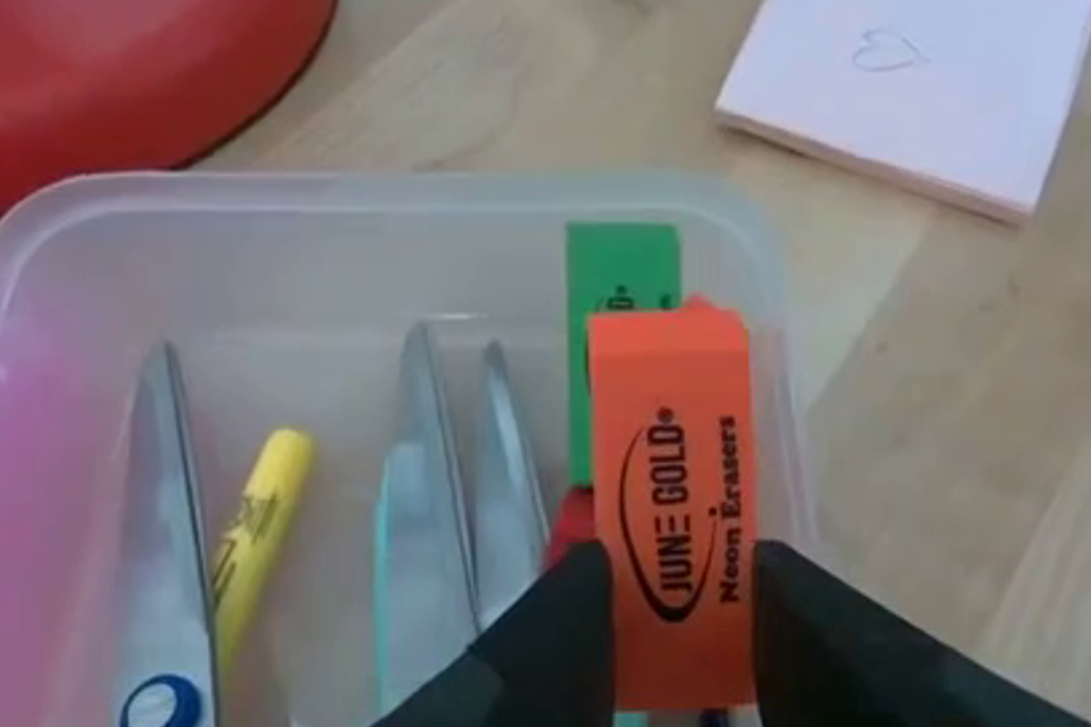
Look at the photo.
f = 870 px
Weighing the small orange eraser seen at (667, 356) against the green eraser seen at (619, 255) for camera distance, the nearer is the small orange eraser.
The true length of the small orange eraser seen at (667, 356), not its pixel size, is 48 millimetres.
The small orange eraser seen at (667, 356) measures 19 millimetres across.
